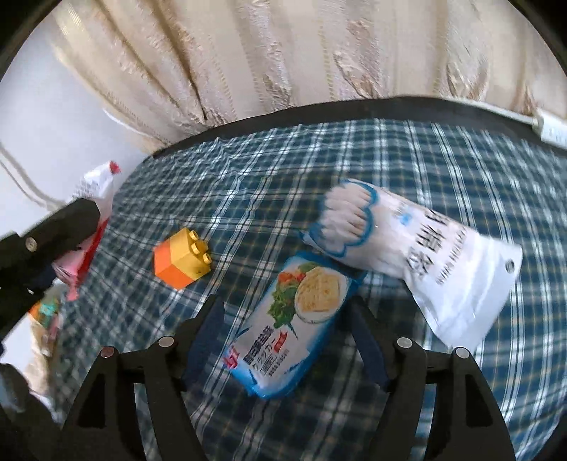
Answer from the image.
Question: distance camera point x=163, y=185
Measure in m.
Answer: 0.323 m

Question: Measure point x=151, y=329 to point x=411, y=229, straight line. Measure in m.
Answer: 0.213 m

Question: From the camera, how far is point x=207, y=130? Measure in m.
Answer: 0.402 m

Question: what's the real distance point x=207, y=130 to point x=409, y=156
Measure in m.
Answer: 0.393 m

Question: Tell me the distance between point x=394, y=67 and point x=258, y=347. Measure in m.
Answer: 0.367 m

